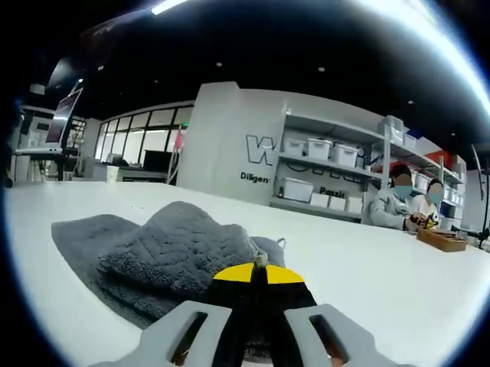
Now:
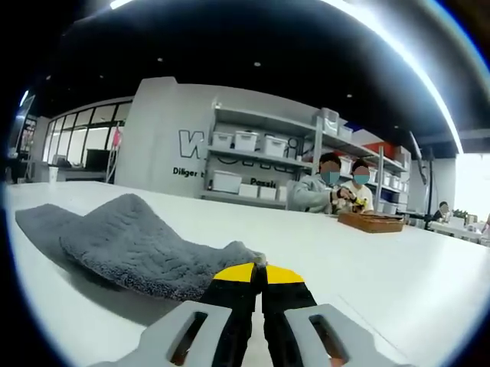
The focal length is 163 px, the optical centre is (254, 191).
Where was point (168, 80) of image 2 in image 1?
[230, 85]
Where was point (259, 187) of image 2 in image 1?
[330, 197]
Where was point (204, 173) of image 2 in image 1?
[274, 180]
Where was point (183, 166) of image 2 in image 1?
[251, 171]
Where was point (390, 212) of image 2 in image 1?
[447, 228]
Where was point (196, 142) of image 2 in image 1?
[265, 148]
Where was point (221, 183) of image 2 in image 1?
[292, 190]
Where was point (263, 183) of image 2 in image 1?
[332, 193]
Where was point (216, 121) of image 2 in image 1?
[284, 127]
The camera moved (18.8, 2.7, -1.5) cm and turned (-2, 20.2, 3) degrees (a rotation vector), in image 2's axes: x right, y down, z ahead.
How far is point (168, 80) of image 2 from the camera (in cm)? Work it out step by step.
In image 1: (230, 85)
Lens distortion: too large to triangulate
Depth ≈ 212.4 cm
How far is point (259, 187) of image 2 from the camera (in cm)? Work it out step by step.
In image 1: (330, 197)
Lens distortion: too large to triangulate
Depth ≈ 224.9 cm
